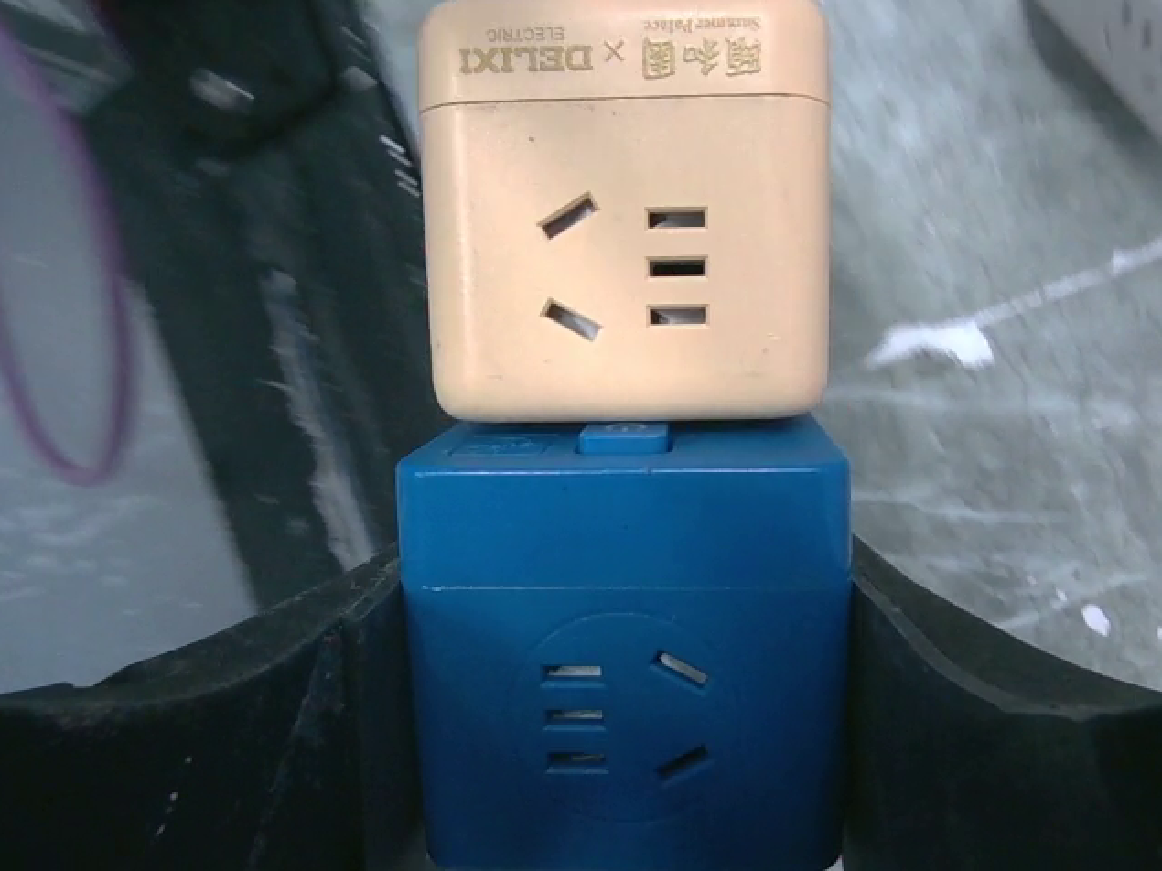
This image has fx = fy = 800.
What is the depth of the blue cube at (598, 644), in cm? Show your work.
Real size ≈ 5.6 cm
Edge pixels: (410, 644), (846, 644)
Apparent size = 846 - 410 = 436 px
Distance = focal length * real size / apparent size = 800 * 5.6 / 436 = 10.3 cm
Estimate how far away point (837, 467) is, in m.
0.100
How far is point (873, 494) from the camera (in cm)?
22.1
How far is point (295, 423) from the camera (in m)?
0.271
